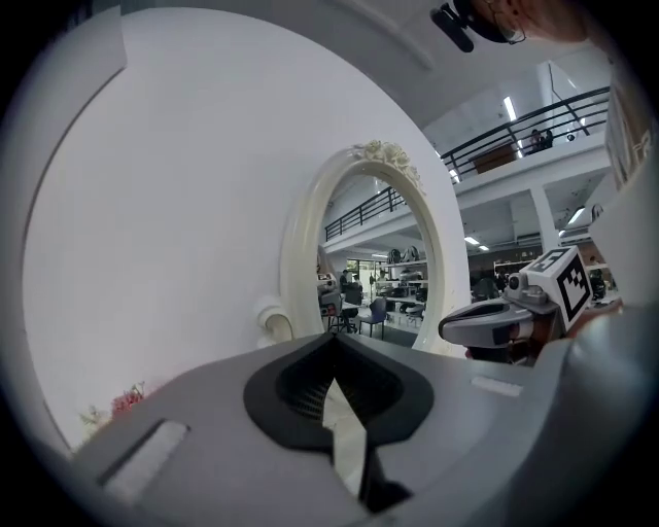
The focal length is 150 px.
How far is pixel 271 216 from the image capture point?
0.752 feet

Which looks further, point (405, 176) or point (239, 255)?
point (405, 176)

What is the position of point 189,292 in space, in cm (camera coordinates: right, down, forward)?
(-19.5, 4.2, 16.6)

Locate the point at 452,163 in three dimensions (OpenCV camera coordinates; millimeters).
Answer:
(2754, -2287, 2699)

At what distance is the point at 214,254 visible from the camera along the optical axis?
188mm

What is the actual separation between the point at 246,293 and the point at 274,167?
21.6 centimetres

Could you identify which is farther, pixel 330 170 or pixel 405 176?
pixel 405 176

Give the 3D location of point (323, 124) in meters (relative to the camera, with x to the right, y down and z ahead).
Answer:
(-0.022, -0.331, 0.300)

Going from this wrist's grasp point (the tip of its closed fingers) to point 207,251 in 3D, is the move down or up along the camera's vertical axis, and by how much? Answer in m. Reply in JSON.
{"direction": "up", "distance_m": 0.068}

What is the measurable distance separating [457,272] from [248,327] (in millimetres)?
782

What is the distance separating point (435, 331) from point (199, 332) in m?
0.60

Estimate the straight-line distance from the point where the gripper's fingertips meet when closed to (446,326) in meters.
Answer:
0.13

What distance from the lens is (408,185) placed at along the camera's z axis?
17.16 inches

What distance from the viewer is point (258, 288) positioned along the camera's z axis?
8.26 inches

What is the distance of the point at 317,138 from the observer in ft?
0.94

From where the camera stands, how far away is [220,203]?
19.6 cm

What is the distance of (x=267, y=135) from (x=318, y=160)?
113mm

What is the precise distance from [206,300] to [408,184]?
0.57m

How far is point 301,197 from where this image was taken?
243mm

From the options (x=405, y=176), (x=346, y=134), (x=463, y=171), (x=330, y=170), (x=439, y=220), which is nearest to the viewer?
(x=330, y=170)

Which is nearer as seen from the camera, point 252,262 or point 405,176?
point 252,262

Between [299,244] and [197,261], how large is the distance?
5.87 inches

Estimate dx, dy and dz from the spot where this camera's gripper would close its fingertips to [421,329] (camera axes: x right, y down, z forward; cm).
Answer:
(29.4, 17.8, 35.5)

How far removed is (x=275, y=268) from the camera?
0.728 feet

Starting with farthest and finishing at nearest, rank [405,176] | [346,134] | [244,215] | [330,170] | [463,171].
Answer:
[463,171], [405,176], [346,134], [330,170], [244,215]

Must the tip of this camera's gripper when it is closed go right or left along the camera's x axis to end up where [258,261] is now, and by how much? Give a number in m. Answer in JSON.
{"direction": "left", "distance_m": 0.116}

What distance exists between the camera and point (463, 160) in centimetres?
259.2
